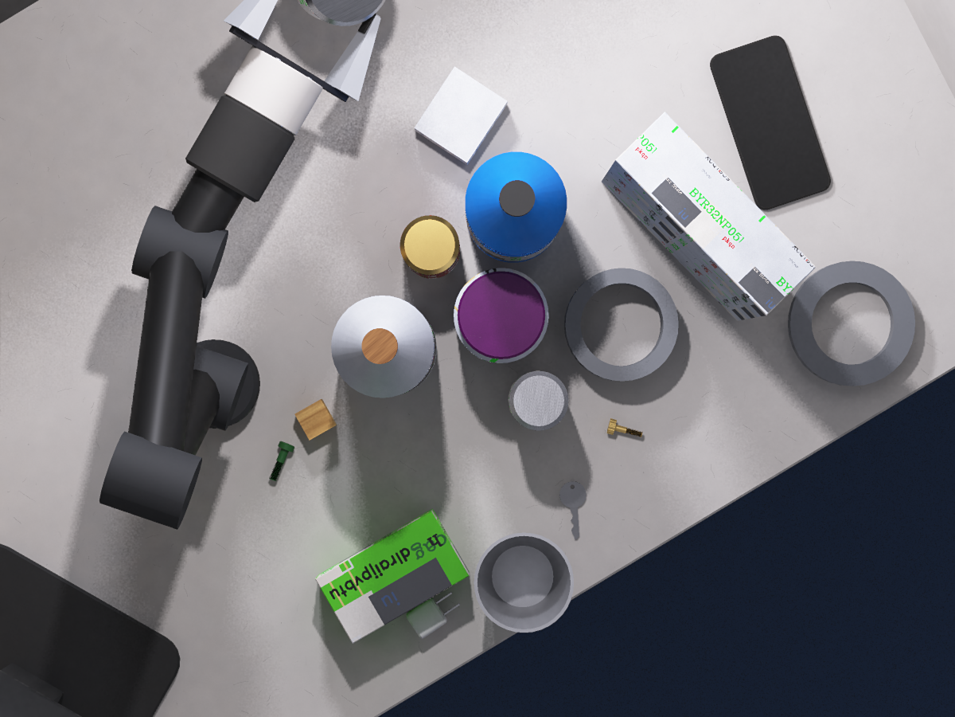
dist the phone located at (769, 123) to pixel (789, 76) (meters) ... 0.05
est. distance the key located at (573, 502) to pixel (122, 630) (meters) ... 0.44
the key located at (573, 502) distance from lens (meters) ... 3.05
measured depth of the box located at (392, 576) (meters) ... 2.98
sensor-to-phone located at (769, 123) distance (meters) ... 3.04
